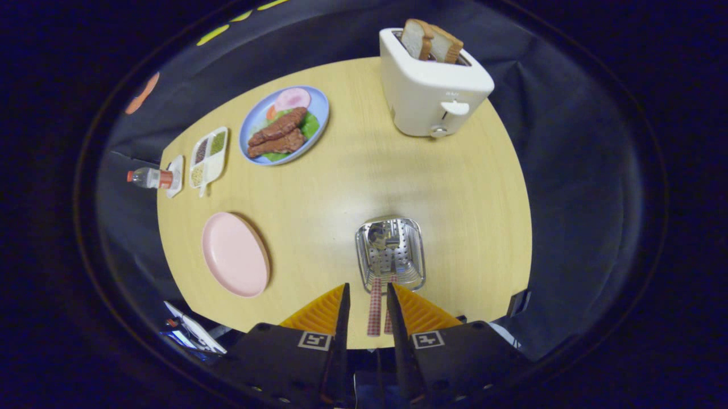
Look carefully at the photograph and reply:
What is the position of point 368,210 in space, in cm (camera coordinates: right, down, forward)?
(-0.1, 0.5, 30.1)

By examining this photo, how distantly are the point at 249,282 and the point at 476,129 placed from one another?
23.93 inches

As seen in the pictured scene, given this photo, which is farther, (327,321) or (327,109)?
(327,109)

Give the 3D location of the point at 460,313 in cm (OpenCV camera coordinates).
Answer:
(18.9, 25.0, 28.1)

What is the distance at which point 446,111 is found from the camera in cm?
18.4

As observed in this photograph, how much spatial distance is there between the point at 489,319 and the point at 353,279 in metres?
0.351

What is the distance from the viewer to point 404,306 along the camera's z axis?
0.334 feet

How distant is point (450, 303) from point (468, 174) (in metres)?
0.284

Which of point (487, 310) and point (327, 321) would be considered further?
point (487, 310)

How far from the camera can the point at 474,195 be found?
0.294 metres

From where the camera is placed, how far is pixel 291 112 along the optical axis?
0.932ft

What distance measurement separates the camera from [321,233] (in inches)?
11.95

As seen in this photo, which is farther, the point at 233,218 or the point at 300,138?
the point at 233,218

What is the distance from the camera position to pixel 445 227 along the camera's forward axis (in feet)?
0.963

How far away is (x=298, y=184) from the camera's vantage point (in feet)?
1.015

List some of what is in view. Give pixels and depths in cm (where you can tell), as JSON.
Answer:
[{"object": "pink plate", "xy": [236, 255], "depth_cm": 30.4}, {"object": "wooden desk", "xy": [364, 182], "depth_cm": 30.4}, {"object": "white toaster", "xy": [432, 91], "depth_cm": 15.1}, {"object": "small divided tray", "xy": [207, 156]}, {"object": "wire cutlery holder", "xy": [391, 252]}]

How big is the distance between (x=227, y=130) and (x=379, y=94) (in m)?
0.371

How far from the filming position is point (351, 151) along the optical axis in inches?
12.12
